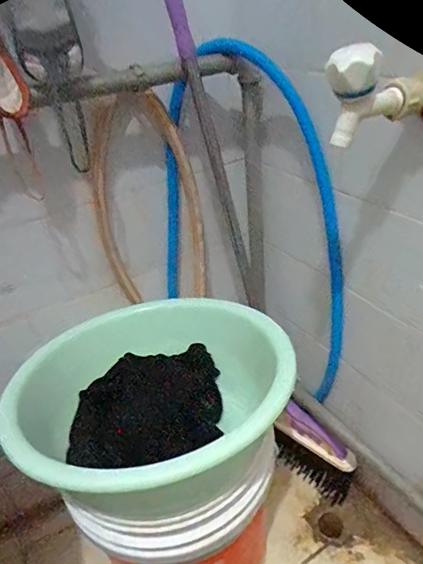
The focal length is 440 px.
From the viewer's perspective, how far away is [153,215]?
73.9 cm

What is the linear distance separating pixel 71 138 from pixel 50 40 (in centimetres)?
10.9

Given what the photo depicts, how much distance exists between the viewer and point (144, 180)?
68.9cm

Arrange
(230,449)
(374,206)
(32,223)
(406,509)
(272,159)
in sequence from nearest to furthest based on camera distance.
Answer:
(230,449) → (374,206) → (32,223) → (272,159) → (406,509)

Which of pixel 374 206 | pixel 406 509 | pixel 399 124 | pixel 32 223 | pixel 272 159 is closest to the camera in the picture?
pixel 399 124

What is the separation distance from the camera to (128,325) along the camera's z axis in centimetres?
68.6

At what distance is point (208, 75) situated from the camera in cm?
59.9

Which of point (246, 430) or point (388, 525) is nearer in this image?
point (246, 430)

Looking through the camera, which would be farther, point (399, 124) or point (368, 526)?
point (368, 526)

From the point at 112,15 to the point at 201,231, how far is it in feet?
1.10

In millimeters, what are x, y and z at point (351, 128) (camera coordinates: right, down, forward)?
(128, -140, 402)

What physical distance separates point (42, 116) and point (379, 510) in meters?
0.87

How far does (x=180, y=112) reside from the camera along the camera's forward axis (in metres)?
0.65

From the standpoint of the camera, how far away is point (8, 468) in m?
0.78

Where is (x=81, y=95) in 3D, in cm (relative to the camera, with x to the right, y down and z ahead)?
(-15.2, -21.8, 51.2)

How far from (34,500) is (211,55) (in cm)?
81.8

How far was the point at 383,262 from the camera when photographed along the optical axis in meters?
0.59

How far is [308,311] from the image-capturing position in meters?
0.84

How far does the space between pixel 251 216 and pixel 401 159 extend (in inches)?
12.05

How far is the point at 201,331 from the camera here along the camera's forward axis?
0.71 meters

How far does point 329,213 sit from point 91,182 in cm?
34.2

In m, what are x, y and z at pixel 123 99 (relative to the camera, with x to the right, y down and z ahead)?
(-0.120, -0.247, 0.594)

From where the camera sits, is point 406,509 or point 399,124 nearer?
point 399,124
